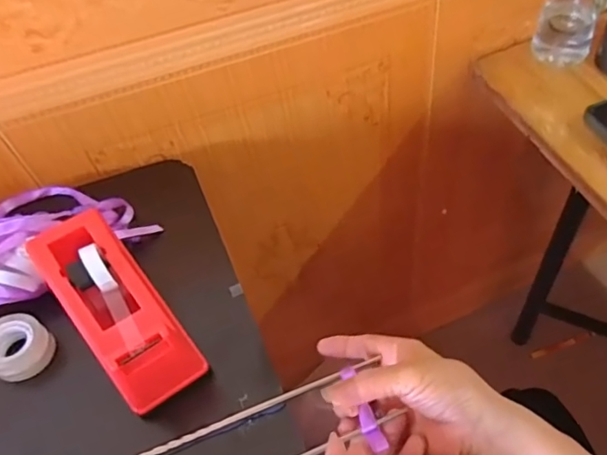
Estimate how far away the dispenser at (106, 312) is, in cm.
40.6
